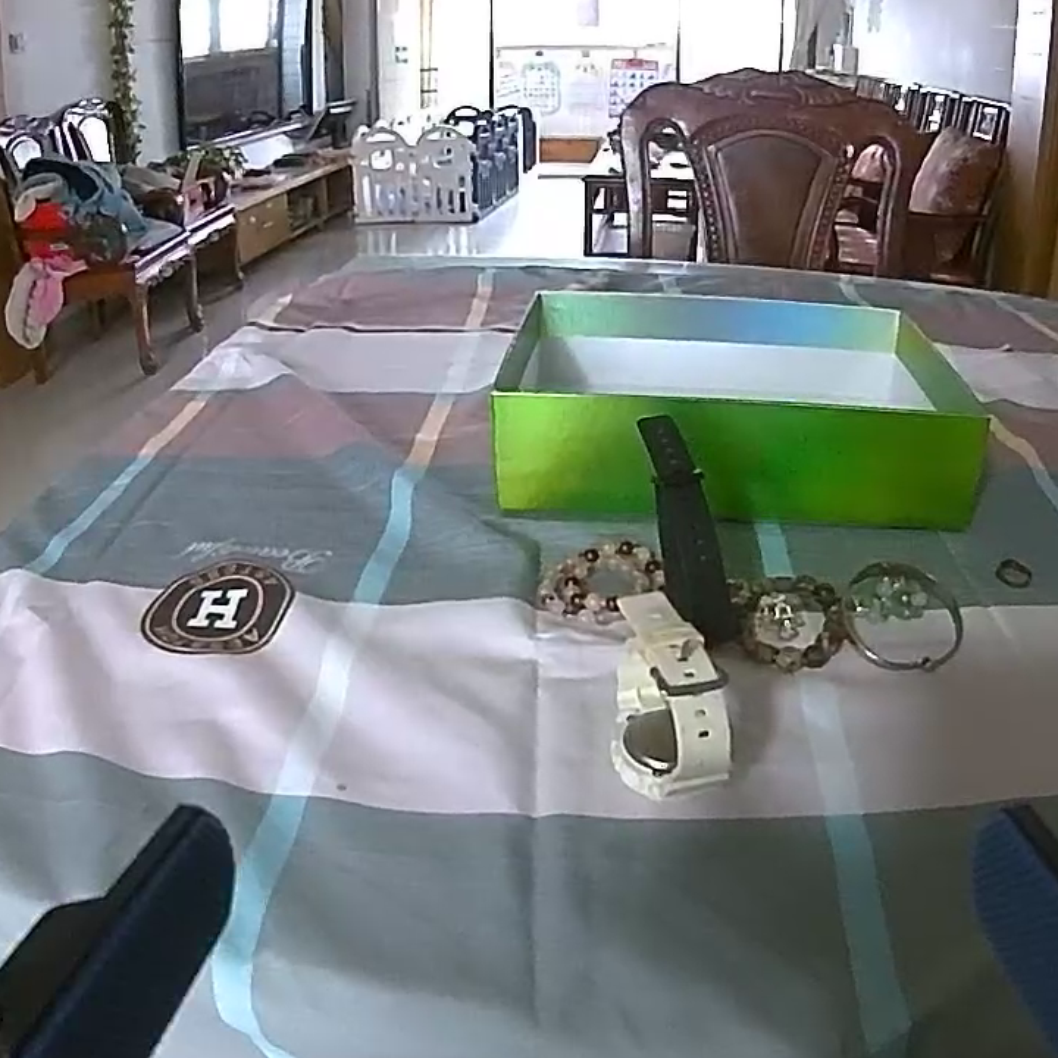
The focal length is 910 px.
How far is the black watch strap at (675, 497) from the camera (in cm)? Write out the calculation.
Physical size: about 11.3 cm
Endpoints: (656, 415), (710, 643)
Size in the image = sqrt((710 - 656)^2 + (643 - 415)^2) = 234 px
Depth = focal length * physical size / size in the image = 910 * 11.3 / 234 = 43.9 cm
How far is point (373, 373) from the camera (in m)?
0.70
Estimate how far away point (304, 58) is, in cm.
493.4
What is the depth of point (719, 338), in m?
0.65
